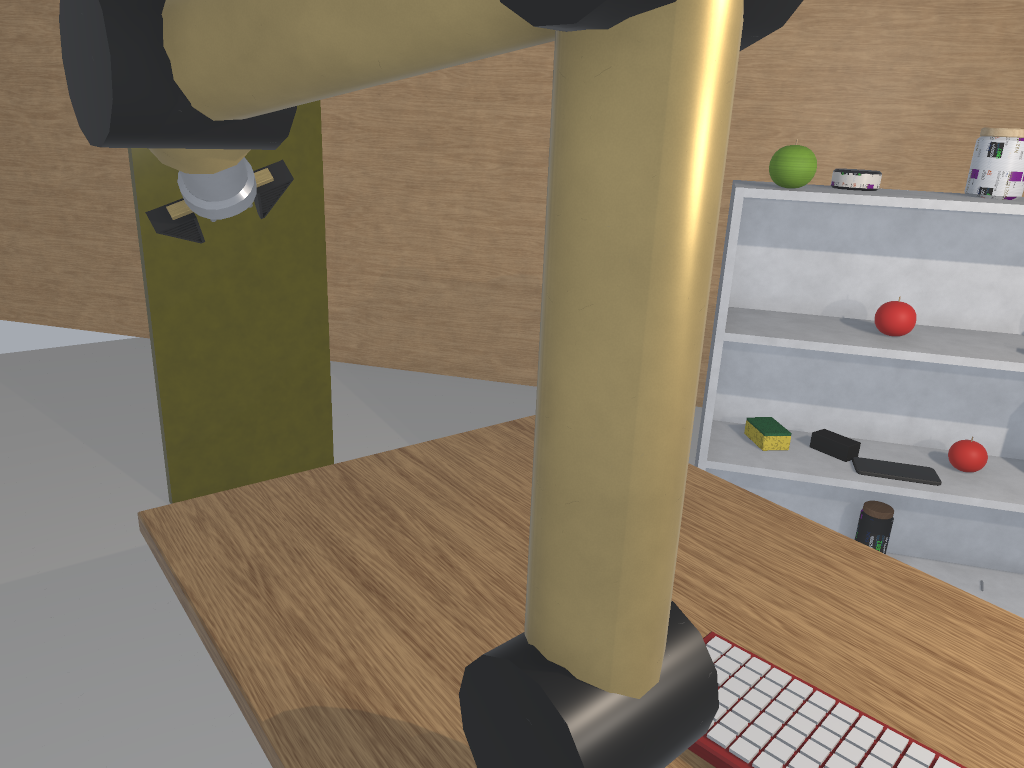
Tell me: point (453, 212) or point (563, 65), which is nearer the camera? point (563, 65)
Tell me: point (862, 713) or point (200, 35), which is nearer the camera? point (200, 35)
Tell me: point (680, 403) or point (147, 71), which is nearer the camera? point (680, 403)
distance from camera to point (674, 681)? 44.1 cm
